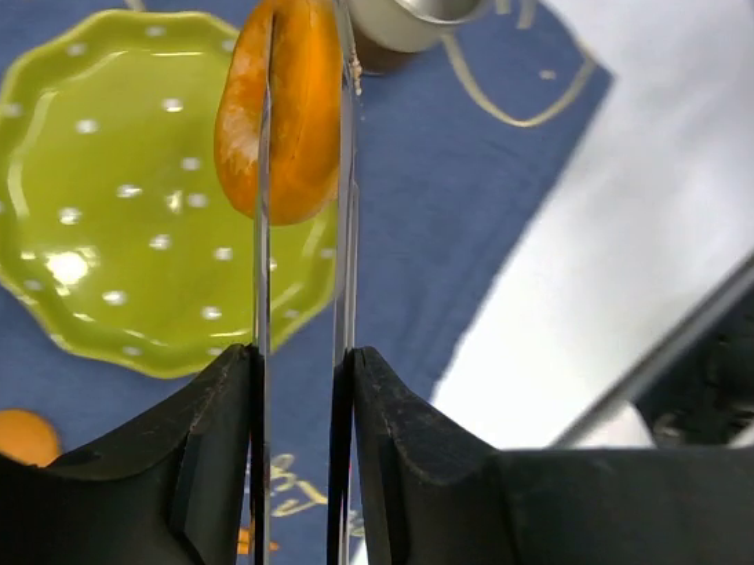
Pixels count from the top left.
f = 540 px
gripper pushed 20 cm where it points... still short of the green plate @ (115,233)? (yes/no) No
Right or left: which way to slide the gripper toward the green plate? left
